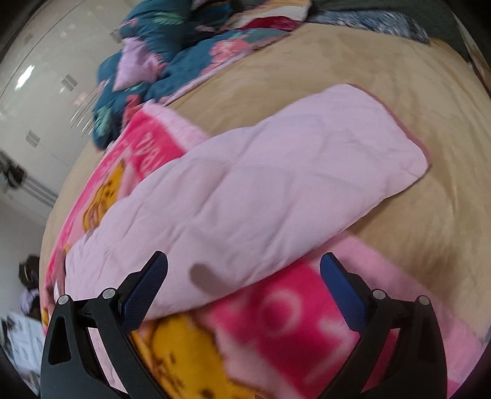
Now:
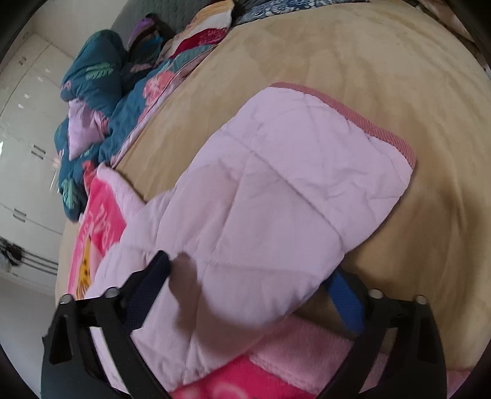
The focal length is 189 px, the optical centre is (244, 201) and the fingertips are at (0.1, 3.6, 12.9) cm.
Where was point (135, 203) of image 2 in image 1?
[200, 133]
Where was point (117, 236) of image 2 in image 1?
[170, 158]
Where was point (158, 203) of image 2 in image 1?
[244, 132]
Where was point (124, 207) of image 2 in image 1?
[184, 136]
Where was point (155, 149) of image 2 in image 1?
[223, 98]
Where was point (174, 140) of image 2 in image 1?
[249, 96]
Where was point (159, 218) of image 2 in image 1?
[248, 141]
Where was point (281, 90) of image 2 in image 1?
[356, 89]
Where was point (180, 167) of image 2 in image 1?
[259, 115]
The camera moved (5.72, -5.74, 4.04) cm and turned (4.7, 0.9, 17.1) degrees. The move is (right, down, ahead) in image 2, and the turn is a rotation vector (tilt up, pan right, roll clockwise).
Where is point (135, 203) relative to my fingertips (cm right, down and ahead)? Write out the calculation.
Match in image 1: (200, 133)
Lens distortion: too large to triangulate
Depth ≈ 23.0 cm
Right of the camera ≈ -15.0 cm
Down from the camera ≈ 0.2 cm
From the fingertips = (right, down, depth) - fingertips = (-15.0, 0.2, 23.0) - (0.1, 3.6, 12.9) = (-15.1, -3.4, 10.1) cm
Between the fingers? no
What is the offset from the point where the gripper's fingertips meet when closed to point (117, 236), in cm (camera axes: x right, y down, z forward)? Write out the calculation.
Match in image 1: (170, 158)
Lens distortion: too large to triangulate
Depth ≈ 23.0 cm
Right of the camera ≈ -18.8 cm
Down from the camera ≈ 5.2 cm
From the fingertips = (right, down, depth) - fingertips = (-18.8, 5.2, 23.0) - (0.1, 3.6, 12.9) = (-18.9, 1.6, 10.1) cm
Between the fingers? no
